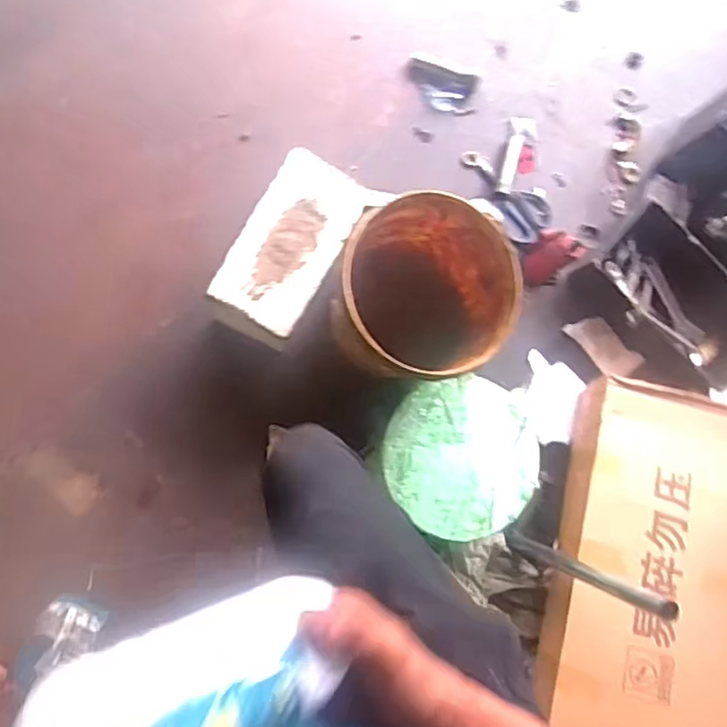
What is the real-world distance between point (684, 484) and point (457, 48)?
105.0cm

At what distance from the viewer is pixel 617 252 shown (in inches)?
53.60

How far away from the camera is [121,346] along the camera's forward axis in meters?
1.24

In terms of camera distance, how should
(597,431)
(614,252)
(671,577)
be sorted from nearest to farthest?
(671,577), (597,431), (614,252)

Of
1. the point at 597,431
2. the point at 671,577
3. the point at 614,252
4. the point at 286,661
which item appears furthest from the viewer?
the point at 614,252

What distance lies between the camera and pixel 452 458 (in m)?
1.15

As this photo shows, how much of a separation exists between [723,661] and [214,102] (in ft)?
4.74

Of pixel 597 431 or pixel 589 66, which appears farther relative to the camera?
pixel 589 66

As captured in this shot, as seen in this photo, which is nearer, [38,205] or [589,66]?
[38,205]

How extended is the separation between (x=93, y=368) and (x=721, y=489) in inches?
48.24

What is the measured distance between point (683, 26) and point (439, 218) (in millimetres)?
911

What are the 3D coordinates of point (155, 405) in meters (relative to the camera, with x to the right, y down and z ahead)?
(-0.419, 0.084, 1.223)

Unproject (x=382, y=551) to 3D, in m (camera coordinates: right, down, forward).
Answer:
(0.018, 0.181, 0.583)

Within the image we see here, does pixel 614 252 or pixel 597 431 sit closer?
pixel 597 431

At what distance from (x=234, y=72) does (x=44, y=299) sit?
62.6cm

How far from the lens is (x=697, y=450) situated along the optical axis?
3.736 feet

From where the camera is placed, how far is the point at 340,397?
50.87 inches

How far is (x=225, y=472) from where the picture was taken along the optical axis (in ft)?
4.00

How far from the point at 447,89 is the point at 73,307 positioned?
95.2 cm

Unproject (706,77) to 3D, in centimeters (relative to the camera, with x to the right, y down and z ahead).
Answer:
(81.4, -67.8, 144.1)

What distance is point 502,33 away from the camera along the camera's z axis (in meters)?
1.42

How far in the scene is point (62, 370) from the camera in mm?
1217

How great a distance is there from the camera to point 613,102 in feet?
4.63
